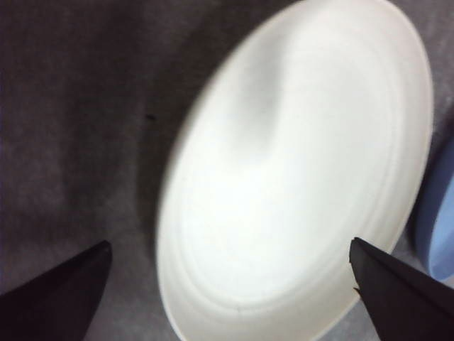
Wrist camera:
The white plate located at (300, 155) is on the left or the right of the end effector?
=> Relative to the end effector, the white plate located at (300, 155) falls on the right.
